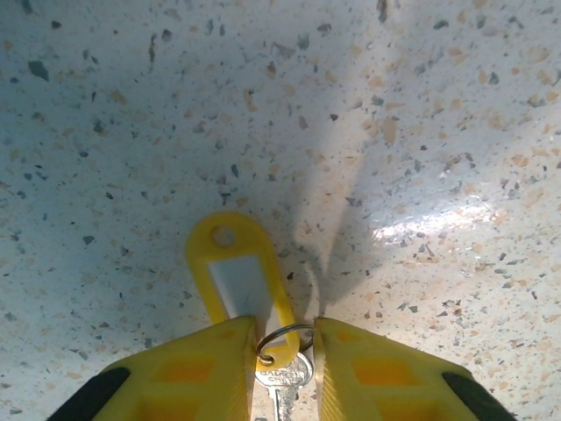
| depth of the key seen at 282,379 (centimetres) | 10.1 |
| the yellow tag seen at 239,279 z-depth (centimetres) | 8.7 |
| camera range to the spot at pixel 284,181 (centimetres) | 8.1 |
| the spot at pixel 443,221 depth estimate (centimetres) | 8.6 |
| range the key seen at 282,379 to the yellow tag seen at 239,279 (centimetres) | 3.7 |
